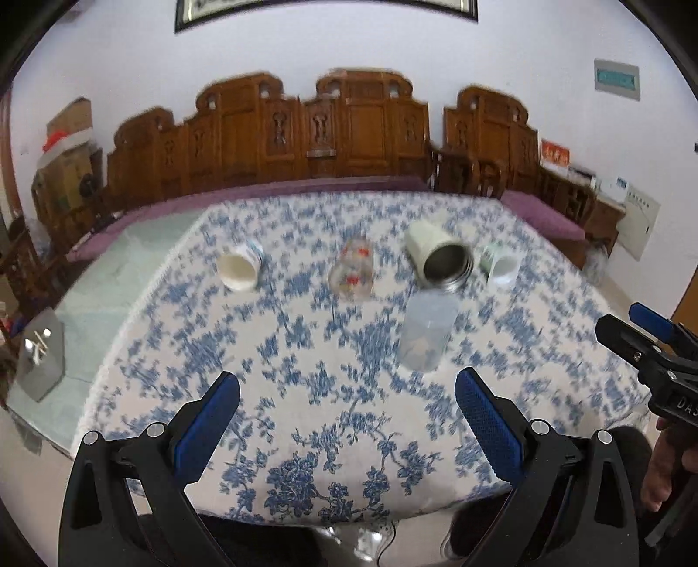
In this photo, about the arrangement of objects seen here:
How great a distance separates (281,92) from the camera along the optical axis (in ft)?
3.67

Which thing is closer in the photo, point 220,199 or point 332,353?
point 332,353

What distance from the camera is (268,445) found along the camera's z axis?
23.2 cm

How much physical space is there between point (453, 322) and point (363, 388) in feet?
0.40

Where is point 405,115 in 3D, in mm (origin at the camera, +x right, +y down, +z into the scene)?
(312, -992, 1207)

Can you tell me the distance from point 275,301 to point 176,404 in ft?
0.70

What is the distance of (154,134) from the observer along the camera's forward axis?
109.9 cm

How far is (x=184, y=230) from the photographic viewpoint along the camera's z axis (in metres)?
0.64

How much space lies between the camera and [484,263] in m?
0.46

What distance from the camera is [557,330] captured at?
344mm

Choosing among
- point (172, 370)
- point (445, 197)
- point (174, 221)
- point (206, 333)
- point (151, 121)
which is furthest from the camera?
point (151, 121)

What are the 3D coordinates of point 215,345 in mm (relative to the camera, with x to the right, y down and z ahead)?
(-183, 68, 332)

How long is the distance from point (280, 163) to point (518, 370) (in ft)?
4.66

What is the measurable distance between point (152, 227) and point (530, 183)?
202.6 centimetres

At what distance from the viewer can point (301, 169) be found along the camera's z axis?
1.32 metres

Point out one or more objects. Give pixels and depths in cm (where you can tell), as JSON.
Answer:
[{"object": "steel-lined cream cup", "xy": [439, 257]}, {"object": "carved wooden bench", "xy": [349, 135], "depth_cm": 125.3}, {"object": "translucent plastic cup", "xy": [426, 332], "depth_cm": 26.4}, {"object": "paper cup", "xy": [240, 267], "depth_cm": 40.6}, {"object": "table", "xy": [332, 458], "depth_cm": 22.4}, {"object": "small pale green cup", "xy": [500, 264], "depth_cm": 41.9}]

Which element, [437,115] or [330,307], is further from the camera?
[437,115]

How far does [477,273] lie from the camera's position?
0.47 m
